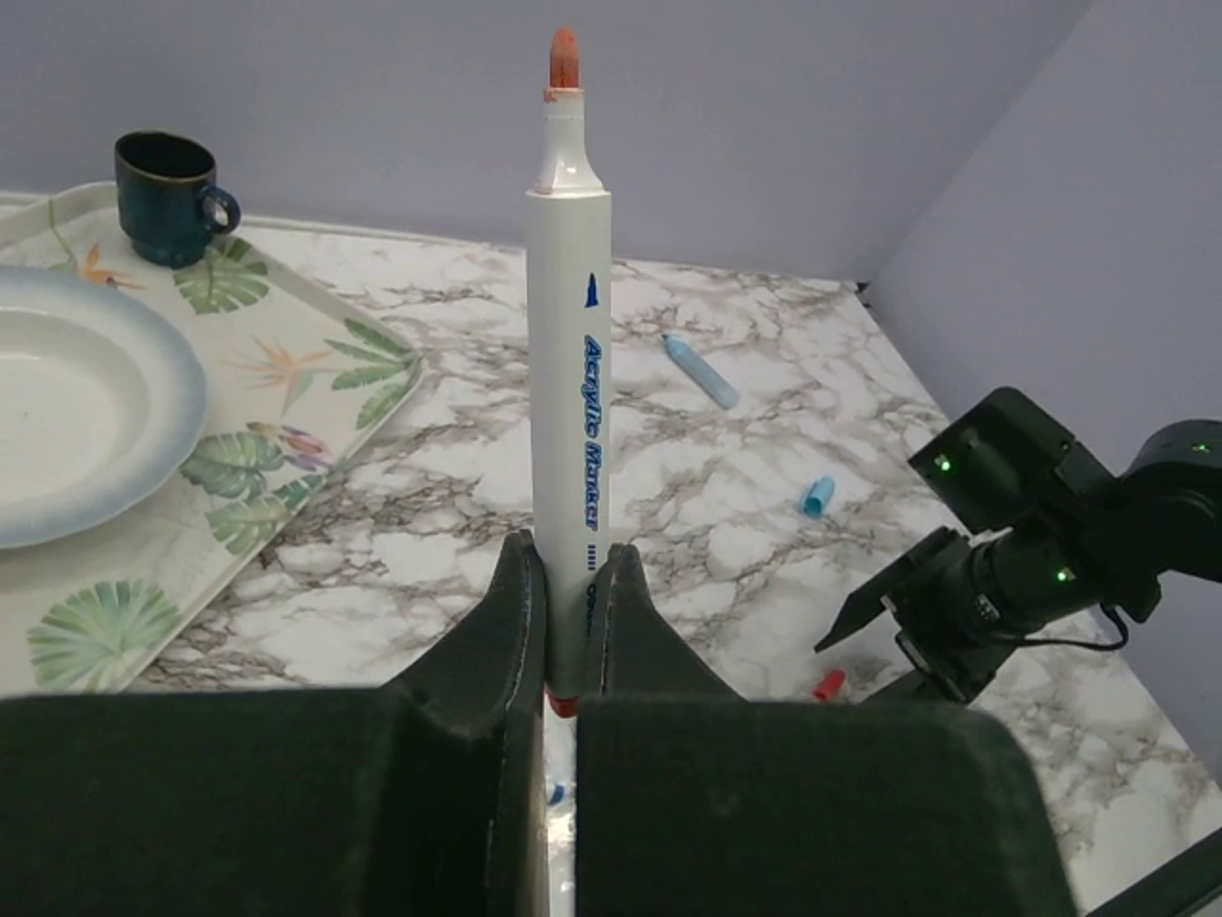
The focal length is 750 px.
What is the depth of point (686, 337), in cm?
78.6
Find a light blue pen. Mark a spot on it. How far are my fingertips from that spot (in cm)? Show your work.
Where the fingertips would meet: pixel (584, 562), depth ≈ 14.9 cm
Light blue pen: pixel (707, 377), depth ≈ 74.3 cm
Ahead = object depth - fingertip depth = 74.3 - 14.9 = 59.4 cm
Right of the fingertips ≈ 9.7 cm
Down from the fingertips ≈ -10.8 cm
Straight-line distance = sqrt(ahead^2 + right^2 + down^2) = sqrt(59.4^2 + 9.7^2 + (-10.8)^2) = 61.1 cm
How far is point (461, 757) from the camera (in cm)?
4.4
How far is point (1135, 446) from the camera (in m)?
0.769
